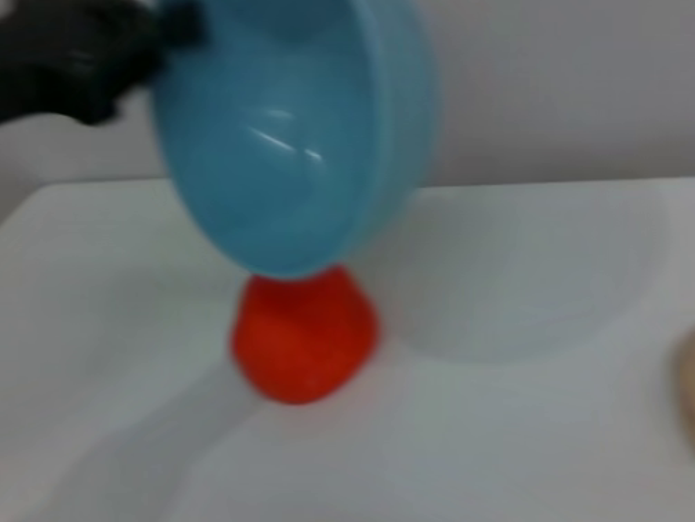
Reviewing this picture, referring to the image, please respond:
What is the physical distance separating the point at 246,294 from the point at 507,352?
142mm

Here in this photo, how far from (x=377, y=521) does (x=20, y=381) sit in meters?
0.349

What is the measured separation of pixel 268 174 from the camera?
0.406 meters

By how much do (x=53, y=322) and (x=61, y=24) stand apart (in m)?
0.369

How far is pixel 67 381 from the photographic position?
587 millimetres

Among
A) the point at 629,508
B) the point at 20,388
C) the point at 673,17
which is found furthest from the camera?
the point at 20,388

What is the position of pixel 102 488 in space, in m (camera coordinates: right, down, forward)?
(-0.142, 0.132, 0.485)

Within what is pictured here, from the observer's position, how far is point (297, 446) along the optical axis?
0.438 m

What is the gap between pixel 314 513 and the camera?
401 mm

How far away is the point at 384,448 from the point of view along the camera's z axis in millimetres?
410

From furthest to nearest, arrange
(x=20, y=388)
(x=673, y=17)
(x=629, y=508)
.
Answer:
(x=20, y=388) > (x=673, y=17) > (x=629, y=508)

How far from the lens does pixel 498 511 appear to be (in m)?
0.357

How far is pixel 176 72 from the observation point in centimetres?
39.7

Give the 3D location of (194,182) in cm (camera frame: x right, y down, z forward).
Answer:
(-7.5, -3.8, 41.0)

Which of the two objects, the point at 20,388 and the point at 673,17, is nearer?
the point at 673,17

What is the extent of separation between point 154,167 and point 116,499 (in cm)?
36.5

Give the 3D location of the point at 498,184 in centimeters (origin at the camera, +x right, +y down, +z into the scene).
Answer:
(9.5, -4.9, 53.2)

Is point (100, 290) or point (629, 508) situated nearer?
point (629, 508)

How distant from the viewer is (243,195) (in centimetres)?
40.7

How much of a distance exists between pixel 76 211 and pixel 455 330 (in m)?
0.482

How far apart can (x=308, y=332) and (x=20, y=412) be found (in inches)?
10.68

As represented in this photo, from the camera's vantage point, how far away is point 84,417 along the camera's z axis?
545 millimetres
